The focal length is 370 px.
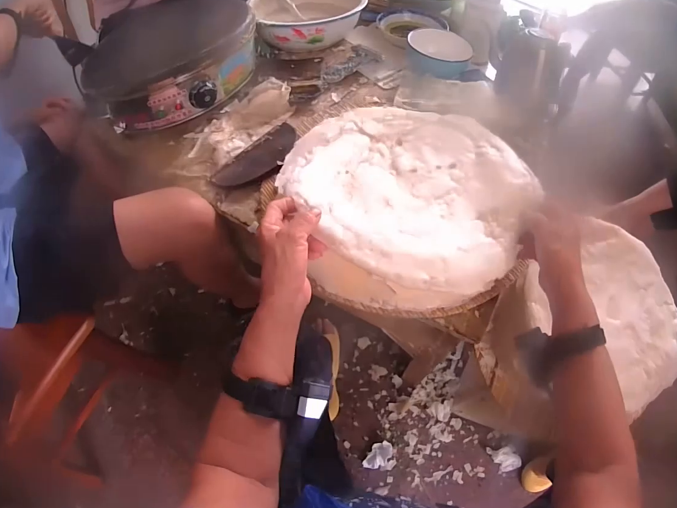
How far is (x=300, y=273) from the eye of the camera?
0.376m

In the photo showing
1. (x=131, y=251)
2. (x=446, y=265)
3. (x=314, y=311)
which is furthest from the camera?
(x=314, y=311)

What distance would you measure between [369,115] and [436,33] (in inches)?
12.34

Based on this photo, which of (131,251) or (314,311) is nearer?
(131,251)

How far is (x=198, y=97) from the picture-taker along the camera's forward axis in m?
0.573

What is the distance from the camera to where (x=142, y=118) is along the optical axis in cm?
57.1

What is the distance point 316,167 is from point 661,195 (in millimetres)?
924

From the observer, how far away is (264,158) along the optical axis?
1.854ft

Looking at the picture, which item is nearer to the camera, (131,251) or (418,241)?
(418,241)

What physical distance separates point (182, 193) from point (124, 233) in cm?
10.4

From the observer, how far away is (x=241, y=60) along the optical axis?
2.048 ft

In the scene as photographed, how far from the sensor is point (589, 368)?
29.9 cm

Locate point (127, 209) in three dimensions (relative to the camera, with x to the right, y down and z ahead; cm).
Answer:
(-30.2, -5.9, 46.6)

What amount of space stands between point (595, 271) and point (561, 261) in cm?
27.8

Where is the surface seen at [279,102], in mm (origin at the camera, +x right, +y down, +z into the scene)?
(-114, -273, 637)

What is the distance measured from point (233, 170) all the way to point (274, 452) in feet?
1.357

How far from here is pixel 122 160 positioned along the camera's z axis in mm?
648

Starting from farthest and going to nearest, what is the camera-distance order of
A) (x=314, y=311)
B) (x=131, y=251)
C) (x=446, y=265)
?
(x=314, y=311), (x=131, y=251), (x=446, y=265)

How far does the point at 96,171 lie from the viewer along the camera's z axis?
0.725m

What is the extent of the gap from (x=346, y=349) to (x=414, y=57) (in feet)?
2.322

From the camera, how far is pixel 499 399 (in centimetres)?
58.2

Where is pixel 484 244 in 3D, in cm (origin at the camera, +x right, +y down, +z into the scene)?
(17.8, -1.1, 43.3)
